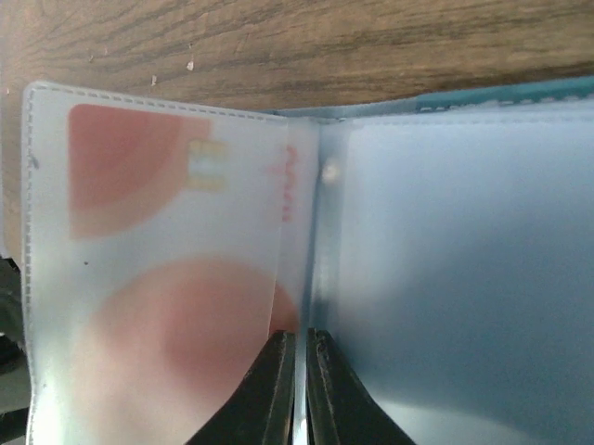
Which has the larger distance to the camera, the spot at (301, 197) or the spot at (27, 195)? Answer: The spot at (301, 197).
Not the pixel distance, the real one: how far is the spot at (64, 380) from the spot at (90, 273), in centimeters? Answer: 2.4 cm.
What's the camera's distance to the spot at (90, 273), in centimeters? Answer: 7.7 cm.
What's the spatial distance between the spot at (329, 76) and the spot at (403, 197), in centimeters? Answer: 4.1 cm.
